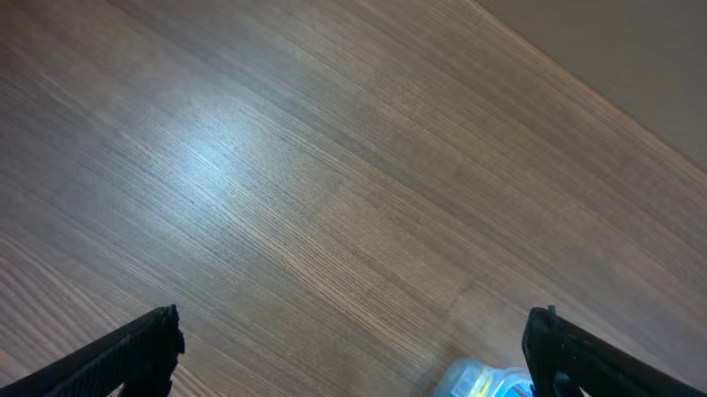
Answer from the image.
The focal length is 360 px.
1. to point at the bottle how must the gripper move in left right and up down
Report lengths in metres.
Right by 0.114 metres / down by 0.238 metres.
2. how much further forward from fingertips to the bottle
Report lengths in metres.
About 0.163 metres.
